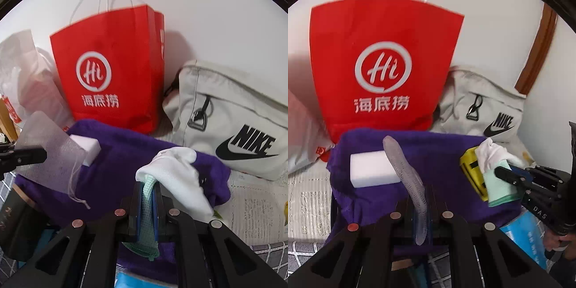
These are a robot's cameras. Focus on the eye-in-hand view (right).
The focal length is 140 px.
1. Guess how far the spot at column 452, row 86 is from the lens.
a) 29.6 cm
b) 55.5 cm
a
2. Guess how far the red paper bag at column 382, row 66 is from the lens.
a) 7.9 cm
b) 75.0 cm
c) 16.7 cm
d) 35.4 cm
c
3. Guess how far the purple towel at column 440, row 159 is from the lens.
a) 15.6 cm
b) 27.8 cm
b
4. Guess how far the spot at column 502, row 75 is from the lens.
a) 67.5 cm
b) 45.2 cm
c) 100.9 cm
b
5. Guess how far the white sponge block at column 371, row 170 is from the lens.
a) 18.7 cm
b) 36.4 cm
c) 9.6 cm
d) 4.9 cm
a
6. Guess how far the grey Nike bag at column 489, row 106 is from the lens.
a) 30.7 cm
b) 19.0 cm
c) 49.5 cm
a
